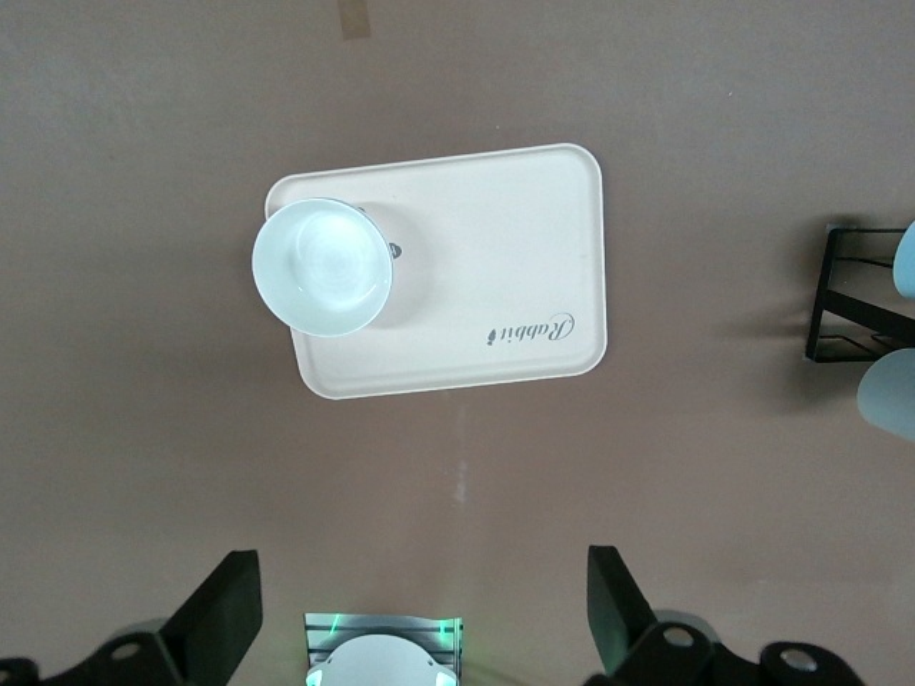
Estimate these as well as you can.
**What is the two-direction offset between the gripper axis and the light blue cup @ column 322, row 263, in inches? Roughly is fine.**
left: 5 in, up: 4 in

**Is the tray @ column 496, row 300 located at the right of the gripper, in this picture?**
yes

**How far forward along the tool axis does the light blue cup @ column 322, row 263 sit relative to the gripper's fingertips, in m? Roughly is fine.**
0.36 m

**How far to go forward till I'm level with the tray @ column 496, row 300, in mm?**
384 mm

